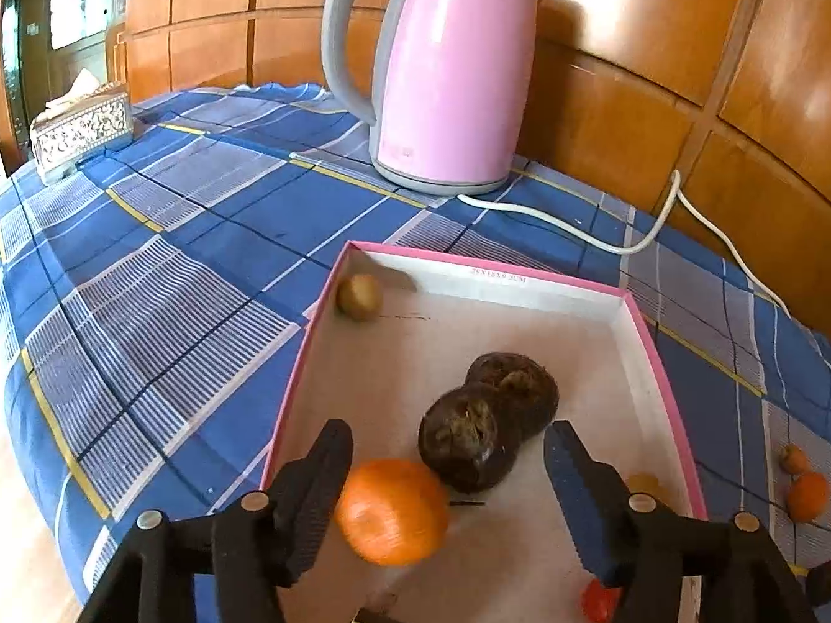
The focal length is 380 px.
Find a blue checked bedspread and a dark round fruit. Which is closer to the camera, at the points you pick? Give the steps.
Blue checked bedspread: pixel (154, 286), depth ~ 20.7 cm
Dark round fruit: pixel (468, 434), depth ~ 14.5 cm
Compare the depths: 14.5 < 20.7
Answer: dark round fruit
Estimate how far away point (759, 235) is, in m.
0.363
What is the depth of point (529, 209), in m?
0.326
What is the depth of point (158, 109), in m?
0.473
